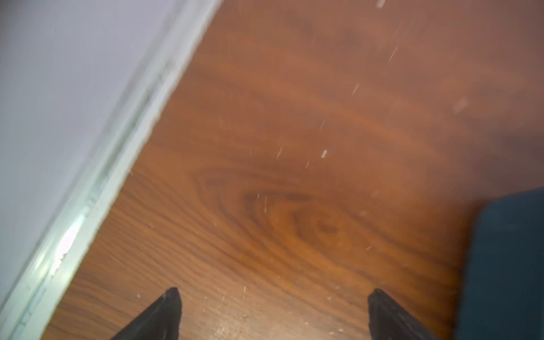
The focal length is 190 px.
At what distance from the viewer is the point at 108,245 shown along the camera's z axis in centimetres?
16.5

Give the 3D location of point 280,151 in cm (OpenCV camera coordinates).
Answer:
(0.8, -2.0, 17.7)

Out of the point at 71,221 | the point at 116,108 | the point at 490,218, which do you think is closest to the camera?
the point at 490,218

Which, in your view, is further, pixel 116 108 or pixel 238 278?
pixel 116 108

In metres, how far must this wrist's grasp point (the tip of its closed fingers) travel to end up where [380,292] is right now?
0.050

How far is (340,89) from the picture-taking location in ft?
0.621

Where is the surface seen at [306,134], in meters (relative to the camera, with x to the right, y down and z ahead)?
(0.033, -0.036, 0.180)

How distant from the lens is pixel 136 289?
157 mm

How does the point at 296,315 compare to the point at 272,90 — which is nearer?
the point at 296,315

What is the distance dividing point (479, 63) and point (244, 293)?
1.013 ft

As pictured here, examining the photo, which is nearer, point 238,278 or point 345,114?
point 238,278

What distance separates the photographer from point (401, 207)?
6.54 inches

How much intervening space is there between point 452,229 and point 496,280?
3.8cm

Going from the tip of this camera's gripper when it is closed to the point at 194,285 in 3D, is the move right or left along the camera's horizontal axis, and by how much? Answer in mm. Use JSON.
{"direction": "left", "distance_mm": 63}

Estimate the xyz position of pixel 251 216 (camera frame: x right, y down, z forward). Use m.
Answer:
(-0.017, 0.034, 0.166)

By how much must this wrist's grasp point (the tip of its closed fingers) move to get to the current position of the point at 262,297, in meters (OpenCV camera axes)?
(-0.007, 0.042, 0.060)

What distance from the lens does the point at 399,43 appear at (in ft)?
0.656

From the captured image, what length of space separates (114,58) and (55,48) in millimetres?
59

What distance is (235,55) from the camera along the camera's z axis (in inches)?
7.91

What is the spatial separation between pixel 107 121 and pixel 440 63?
0.345m

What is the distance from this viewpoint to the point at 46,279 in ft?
0.526

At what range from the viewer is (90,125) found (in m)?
0.192

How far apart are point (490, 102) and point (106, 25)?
399 mm

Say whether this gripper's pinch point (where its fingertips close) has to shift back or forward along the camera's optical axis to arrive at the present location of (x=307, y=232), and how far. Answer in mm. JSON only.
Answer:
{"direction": "forward", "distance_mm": 68}

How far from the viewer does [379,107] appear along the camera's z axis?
185 mm

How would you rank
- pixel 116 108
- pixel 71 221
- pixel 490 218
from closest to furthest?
1. pixel 490 218
2. pixel 71 221
3. pixel 116 108

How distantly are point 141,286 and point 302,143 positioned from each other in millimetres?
179
